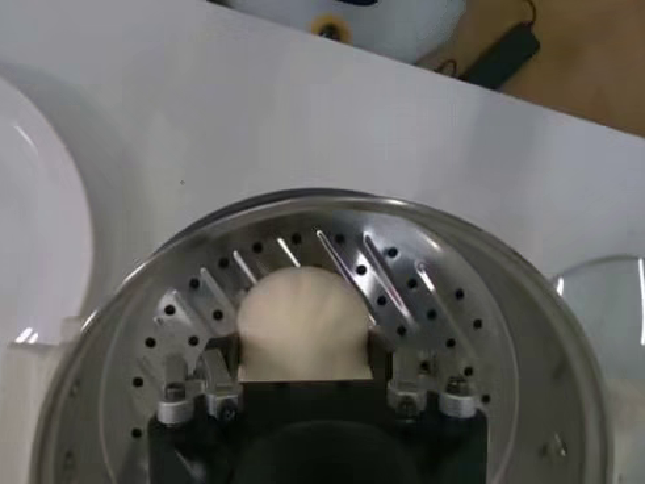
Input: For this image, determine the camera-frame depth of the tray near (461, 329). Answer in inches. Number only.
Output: 11.7
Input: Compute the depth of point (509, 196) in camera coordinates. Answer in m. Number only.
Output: 0.442
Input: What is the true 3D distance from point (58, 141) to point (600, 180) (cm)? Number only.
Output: 51.2
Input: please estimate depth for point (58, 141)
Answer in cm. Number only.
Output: 35.1
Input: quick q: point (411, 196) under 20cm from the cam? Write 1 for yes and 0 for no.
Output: 0
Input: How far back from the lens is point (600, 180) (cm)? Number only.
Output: 45.1
